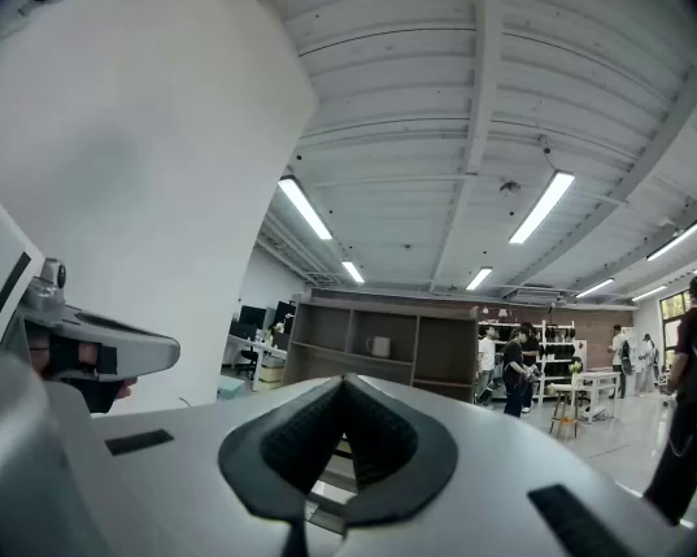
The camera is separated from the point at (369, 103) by 4 feet.
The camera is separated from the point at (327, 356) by 3 feet.
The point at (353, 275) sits 14 feet from the camera.
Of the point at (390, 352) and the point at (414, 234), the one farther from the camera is the point at (414, 234).
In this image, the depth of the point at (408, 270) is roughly 15 feet.
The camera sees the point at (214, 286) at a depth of 2 feet.
